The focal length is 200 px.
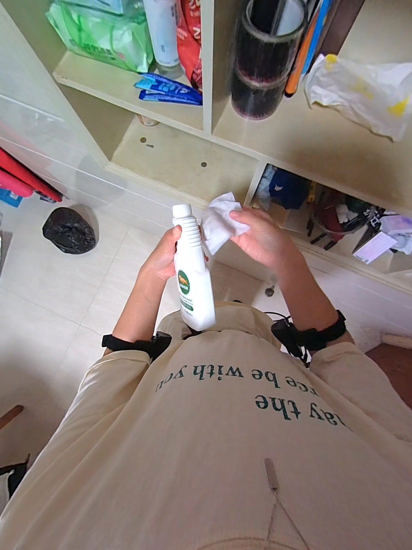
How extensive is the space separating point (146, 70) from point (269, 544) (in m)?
0.642

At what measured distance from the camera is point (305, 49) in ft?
1.060

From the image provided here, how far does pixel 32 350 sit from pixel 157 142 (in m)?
1.710

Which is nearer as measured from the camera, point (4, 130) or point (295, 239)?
point (295, 239)

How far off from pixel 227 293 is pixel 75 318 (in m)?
1.062

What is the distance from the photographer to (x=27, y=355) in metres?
1.480

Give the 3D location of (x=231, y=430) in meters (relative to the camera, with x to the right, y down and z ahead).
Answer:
(0.022, 0.137, 0.175)

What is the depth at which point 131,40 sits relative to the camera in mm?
348

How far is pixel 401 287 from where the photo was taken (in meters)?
0.629

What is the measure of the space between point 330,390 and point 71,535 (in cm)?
27.5

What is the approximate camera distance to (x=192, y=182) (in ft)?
2.109

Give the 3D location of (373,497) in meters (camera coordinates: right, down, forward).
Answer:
(0.118, 0.158, 0.140)

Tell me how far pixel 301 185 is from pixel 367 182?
0.622 ft

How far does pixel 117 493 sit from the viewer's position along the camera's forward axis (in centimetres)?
14.6

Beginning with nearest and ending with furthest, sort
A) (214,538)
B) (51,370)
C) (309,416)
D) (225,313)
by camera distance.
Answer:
1. (214,538)
2. (309,416)
3. (225,313)
4. (51,370)

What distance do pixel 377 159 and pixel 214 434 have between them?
525 mm

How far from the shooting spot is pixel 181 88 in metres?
0.381

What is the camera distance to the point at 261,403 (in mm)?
201

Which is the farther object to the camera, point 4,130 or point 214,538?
point 4,130

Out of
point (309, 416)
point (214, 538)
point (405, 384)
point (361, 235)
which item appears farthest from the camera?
point (405, 384)

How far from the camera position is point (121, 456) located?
0.169 metres

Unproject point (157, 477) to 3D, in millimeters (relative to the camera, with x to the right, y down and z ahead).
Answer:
(-37, 154, 150)

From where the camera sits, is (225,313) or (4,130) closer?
(225,313)
